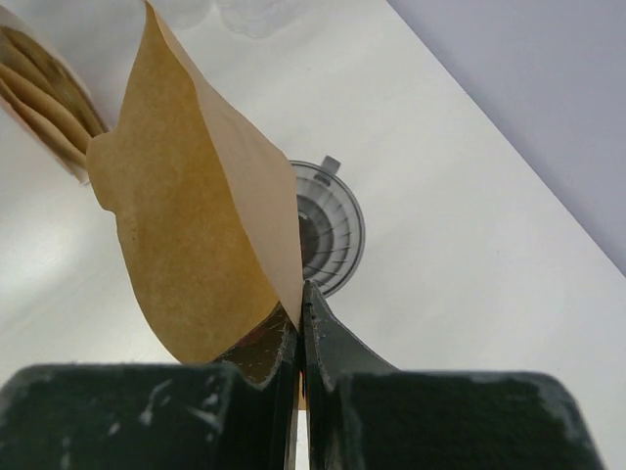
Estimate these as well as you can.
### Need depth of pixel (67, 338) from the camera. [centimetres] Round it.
42 cm

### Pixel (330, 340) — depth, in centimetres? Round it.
9 cm

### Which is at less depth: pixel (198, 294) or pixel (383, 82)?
pixel (198, 294)

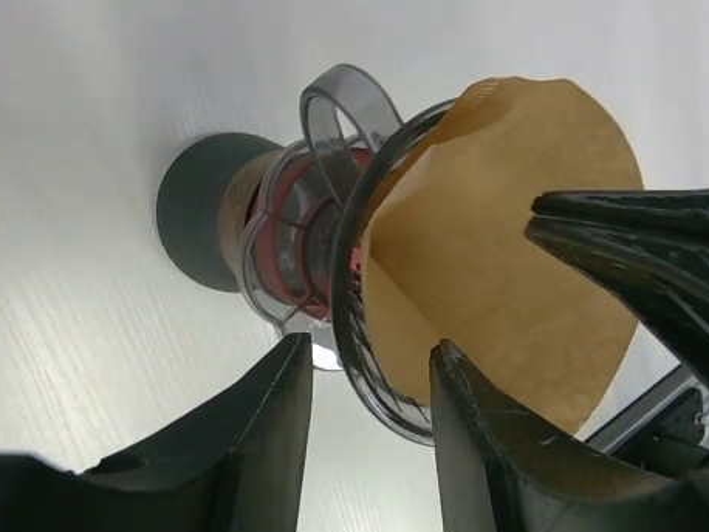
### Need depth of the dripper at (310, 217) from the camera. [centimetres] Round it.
20 cm

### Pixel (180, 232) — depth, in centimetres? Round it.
32 cm

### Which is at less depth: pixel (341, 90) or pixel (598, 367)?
pixel (341, 90)

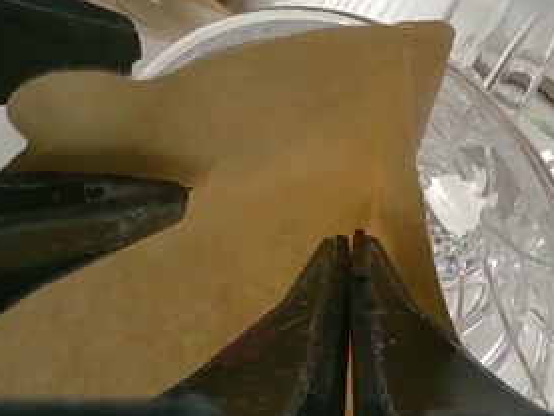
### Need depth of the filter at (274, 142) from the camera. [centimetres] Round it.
15 cm

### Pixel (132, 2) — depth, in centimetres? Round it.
39 cm

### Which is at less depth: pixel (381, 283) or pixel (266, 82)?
pixel (381, 283)

